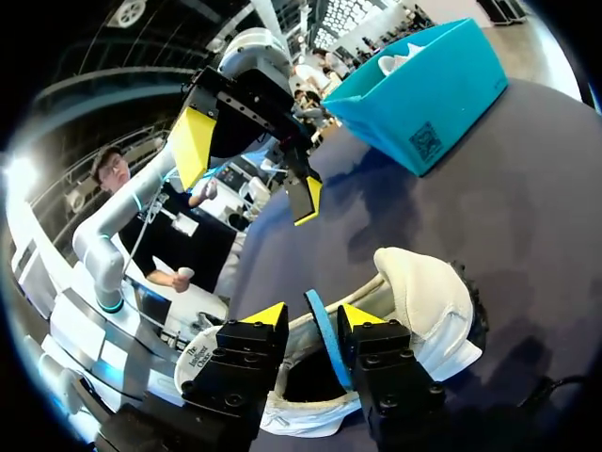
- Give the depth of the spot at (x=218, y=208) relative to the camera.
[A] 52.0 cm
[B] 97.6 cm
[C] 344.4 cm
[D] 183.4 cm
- [C]
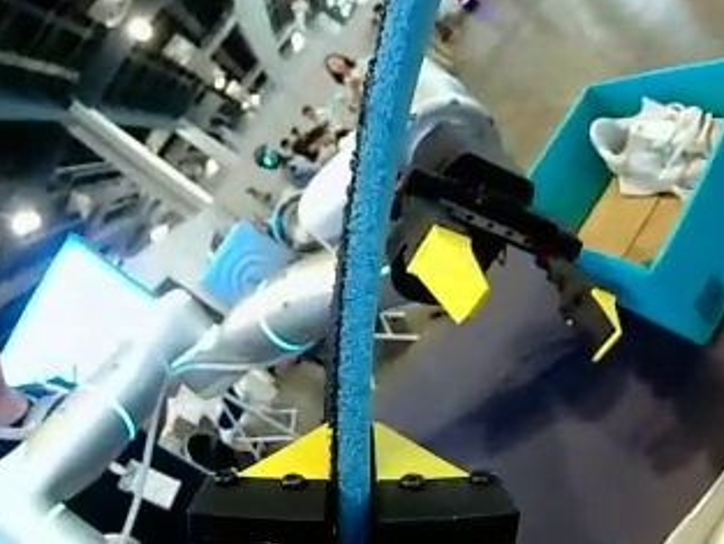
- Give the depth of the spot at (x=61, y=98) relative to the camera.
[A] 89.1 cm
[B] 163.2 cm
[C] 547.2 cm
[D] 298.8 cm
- [C]
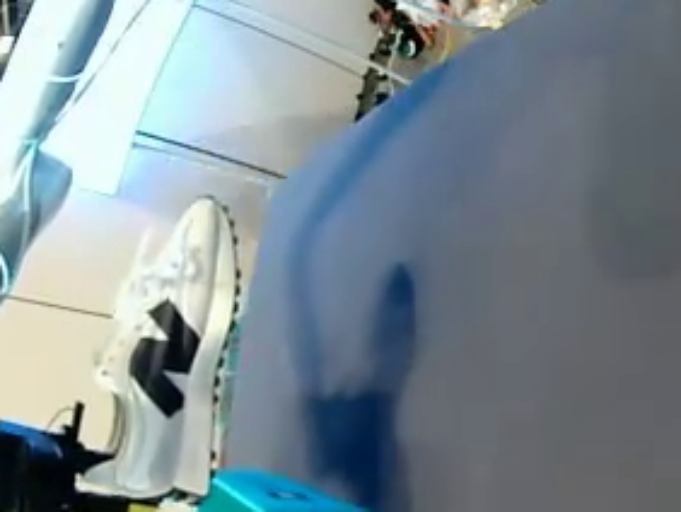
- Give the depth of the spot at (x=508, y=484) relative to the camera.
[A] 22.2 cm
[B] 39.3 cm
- [B]
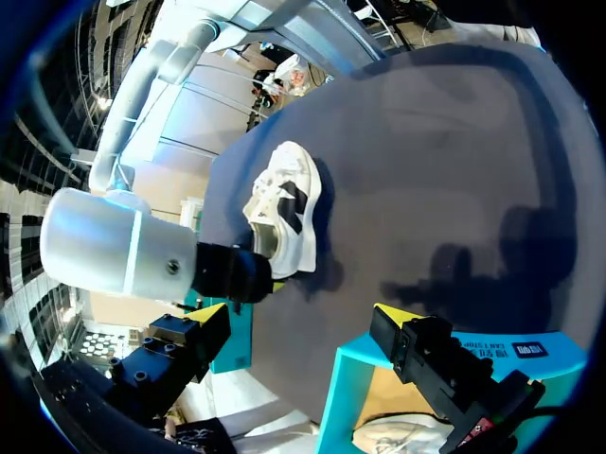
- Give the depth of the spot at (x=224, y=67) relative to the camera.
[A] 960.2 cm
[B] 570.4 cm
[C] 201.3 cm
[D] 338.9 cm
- [C]
